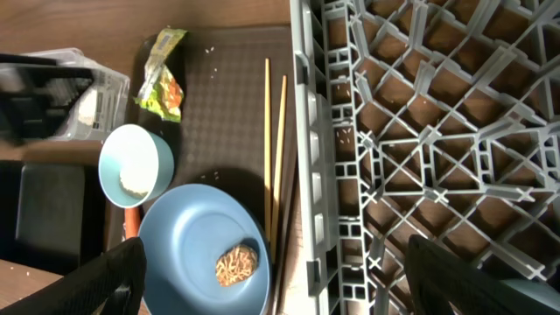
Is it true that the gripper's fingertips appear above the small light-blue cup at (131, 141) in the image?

no

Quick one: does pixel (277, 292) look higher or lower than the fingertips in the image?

lower

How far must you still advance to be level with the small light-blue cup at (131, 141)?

12.8 in

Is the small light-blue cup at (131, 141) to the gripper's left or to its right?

left

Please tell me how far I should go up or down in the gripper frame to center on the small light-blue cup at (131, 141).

down 3.4 in

